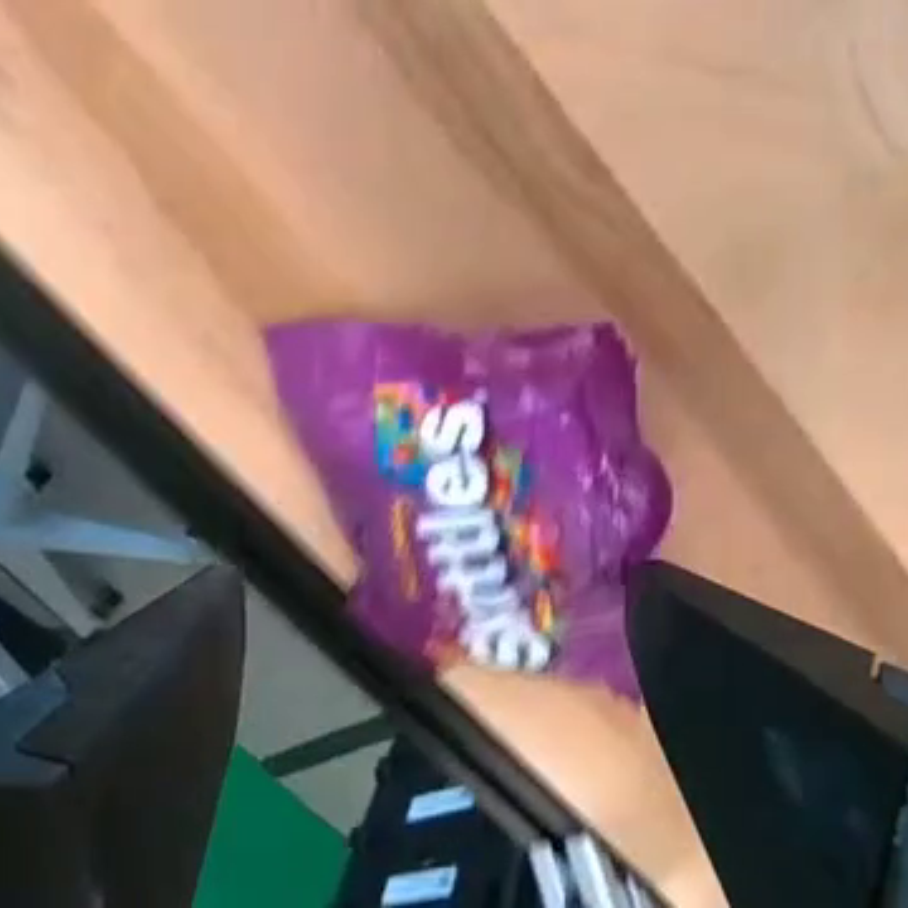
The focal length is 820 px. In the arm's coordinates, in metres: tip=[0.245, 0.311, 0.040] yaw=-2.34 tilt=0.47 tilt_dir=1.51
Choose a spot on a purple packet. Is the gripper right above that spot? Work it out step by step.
Purple packet: at (498, 515)
Going straight down, the gripper lands at: (508, 463)
Error right in the picture ≈ 0.000 m
Error up in the picture ≈ -0.010 m
Picture right, in the arm's axes = (cos(yaw), sin(yaw)) = (cos(-2.34), sin(-2.34)) = (-0.696, -0.718)
Picture up, in the arm's axes = (-sin(yaw), cos(yaw)) = (0.718, -0.696)
Move = error right × picture right + error up × picture up = 0.000 × (-0.696, -0.718) + (-0.010) × (0.718, -0.696) = (-0.007, 0.007) m
Goal = tip + move = (0.245, 0.311) + (-0.007, 0.007) = (0.238, 0.318) m
Distance to move = √((-0.007)² + 0.007²) = 0.010 m
Lined up (within 0.02 m)? 0.010 < 0.02, so yes
